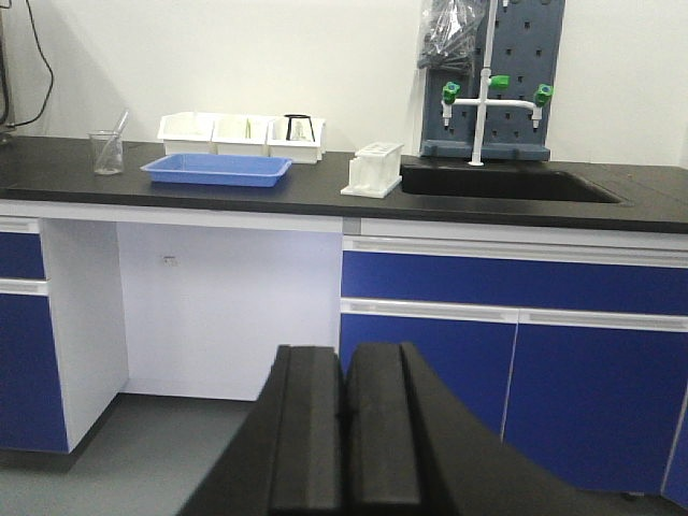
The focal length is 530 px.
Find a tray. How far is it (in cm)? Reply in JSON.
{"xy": [199, 174], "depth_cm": 121.3}
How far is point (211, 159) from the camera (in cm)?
143.5
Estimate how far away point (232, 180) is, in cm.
121.6
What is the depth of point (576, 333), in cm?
116.8
